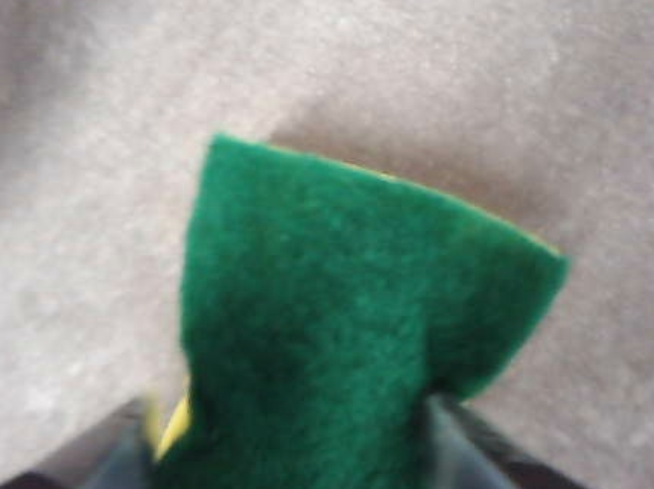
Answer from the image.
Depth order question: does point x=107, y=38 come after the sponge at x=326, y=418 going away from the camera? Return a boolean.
true
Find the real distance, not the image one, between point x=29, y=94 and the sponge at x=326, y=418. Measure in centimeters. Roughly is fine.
around 10cm
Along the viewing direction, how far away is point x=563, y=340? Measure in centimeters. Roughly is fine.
around 15cm
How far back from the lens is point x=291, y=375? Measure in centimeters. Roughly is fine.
around 12cm
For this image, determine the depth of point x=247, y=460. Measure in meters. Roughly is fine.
around 0.12m
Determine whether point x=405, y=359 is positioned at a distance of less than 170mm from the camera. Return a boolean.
true
